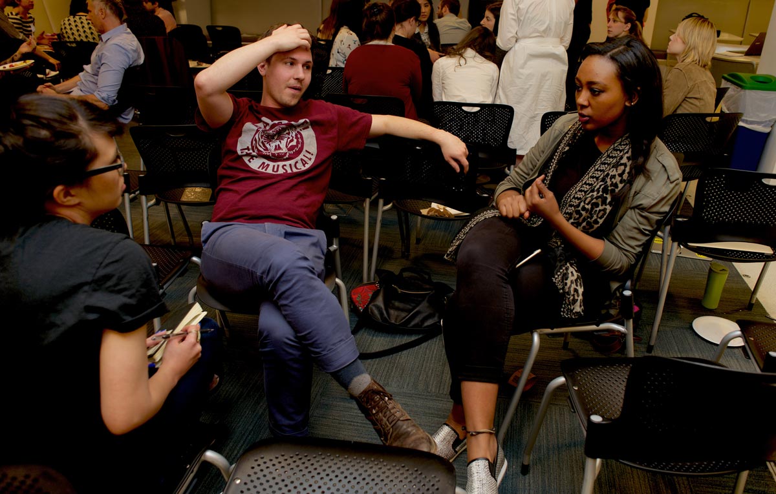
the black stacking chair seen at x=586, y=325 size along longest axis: 0.82 m
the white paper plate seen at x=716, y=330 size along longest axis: 0.21 m
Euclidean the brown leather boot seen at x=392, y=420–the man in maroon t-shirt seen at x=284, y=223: 0.66 m
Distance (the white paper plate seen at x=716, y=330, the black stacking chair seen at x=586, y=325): 0.97 m
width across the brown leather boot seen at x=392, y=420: 0.09 m
